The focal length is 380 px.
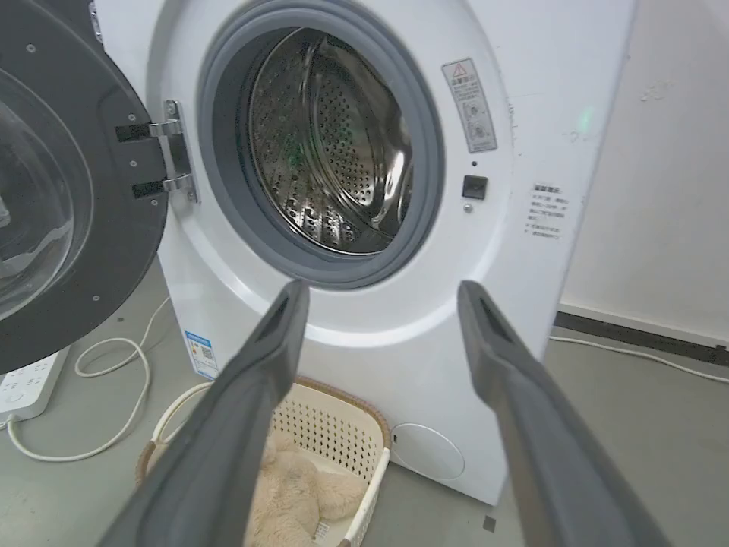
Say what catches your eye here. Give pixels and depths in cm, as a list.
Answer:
- white wall (724, 153): 63.6 cm
- power strip (26, 384): 76.1 cm

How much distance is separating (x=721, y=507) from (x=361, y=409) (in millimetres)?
579

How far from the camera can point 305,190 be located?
69.0 centimetres

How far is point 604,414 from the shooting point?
27.66 inches

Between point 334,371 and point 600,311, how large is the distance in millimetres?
685

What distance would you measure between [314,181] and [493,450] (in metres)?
0.533

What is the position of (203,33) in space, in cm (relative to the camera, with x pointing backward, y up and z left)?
(-42.8, 27.9, 18.7)

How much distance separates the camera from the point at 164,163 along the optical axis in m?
0.505

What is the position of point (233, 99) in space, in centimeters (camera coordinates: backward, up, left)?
(-48.9, 22.9, 17.2)

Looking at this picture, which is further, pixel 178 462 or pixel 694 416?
pixel 694 416

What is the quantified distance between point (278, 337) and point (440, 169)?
1.032 ft

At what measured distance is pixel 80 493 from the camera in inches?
23.02

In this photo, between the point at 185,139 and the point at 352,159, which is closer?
the point at 185,139

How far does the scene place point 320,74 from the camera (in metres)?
0.592

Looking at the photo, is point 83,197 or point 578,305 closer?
point 83,197

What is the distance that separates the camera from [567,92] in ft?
0.898

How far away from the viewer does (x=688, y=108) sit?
2.082 feet

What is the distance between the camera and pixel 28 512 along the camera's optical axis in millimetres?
558
